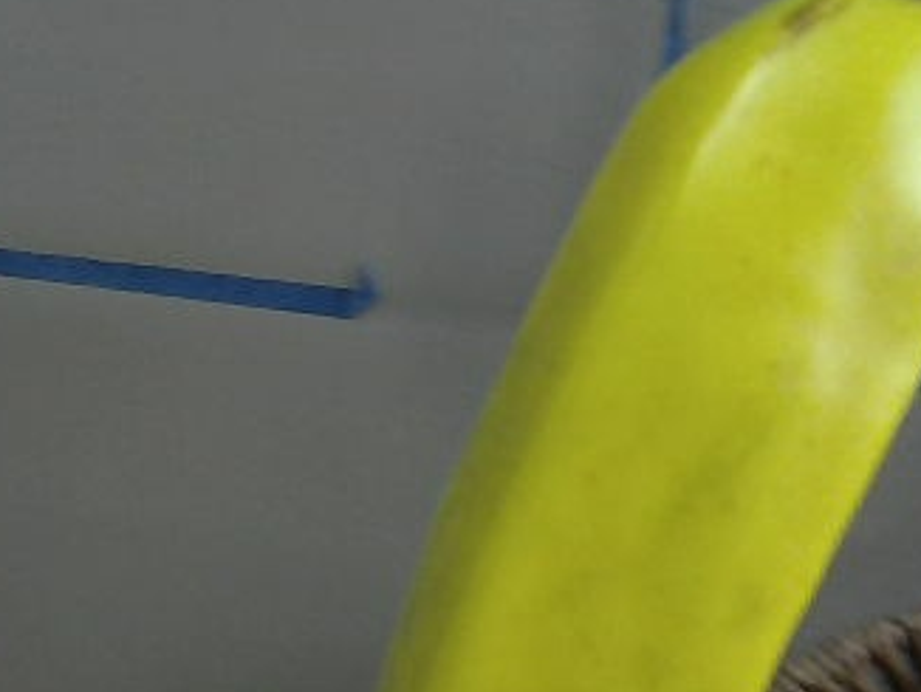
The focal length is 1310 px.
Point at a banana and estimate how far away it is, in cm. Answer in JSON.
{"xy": [735, 323], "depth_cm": 11.9}
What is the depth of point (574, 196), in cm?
41.2
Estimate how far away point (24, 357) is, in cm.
47.4
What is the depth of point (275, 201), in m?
0.451
